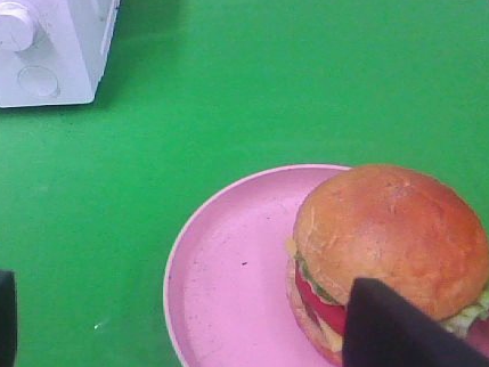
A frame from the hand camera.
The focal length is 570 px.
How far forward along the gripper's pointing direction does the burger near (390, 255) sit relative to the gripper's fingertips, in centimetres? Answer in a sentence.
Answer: In the gripper's forward direction, the gap from the tips to the burger near (390, 255) measures 13.5 centimetres.
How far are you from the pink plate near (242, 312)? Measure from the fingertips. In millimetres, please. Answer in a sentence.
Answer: The gap from the gripper tips to the pink plate near (242, 312) is around 270 millimetres.
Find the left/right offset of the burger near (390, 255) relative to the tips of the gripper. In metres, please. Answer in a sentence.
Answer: The left-right offset of the burger near (390, 255) with respect to the end effector is 0.100 metres right.
